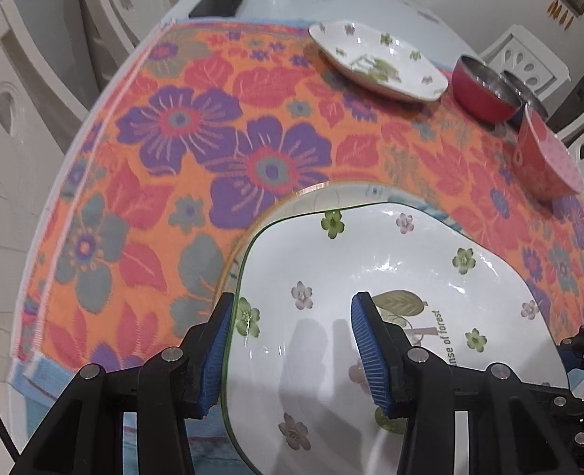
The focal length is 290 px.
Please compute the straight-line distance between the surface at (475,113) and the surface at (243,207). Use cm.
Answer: ~35.9 cm
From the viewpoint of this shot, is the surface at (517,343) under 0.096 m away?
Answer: No
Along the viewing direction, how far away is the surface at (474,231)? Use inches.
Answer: About 9.2 in.
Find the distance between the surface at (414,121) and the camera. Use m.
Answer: It's about 0.291 m away.
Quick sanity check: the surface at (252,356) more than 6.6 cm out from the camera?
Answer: Yes
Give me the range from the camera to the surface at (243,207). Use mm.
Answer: I'd estimate 199 mm.
